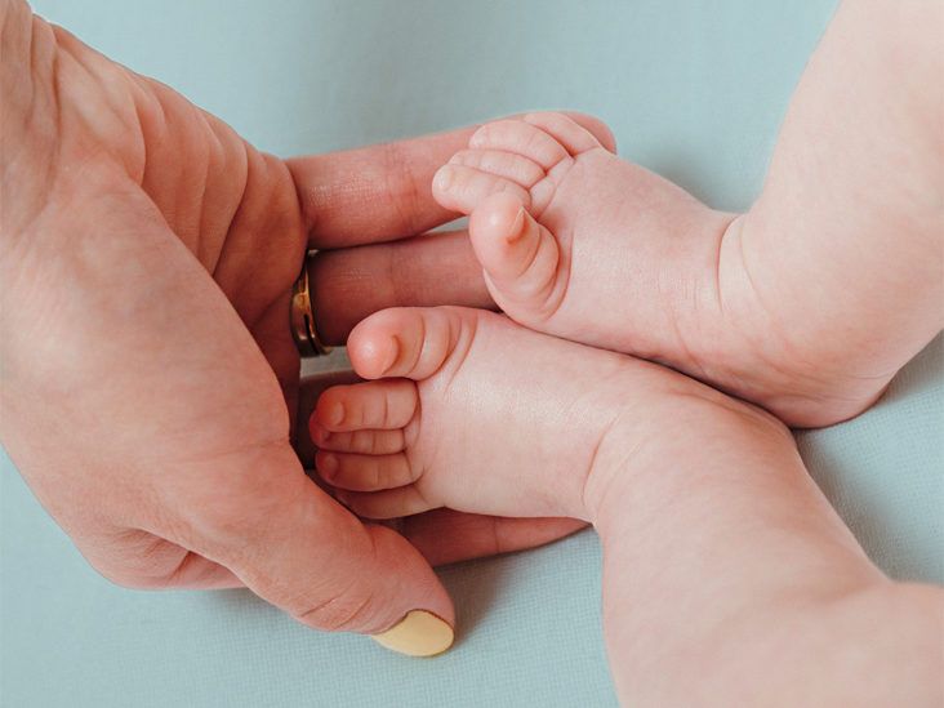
Q: How much does the gold ring at x=304, y=317 measure along its longest side?
A: ~1.9 cm
Q: Tell me the distance from the viewpoint to the gold ring at x=304, y=317.
A: ~31.9 cm
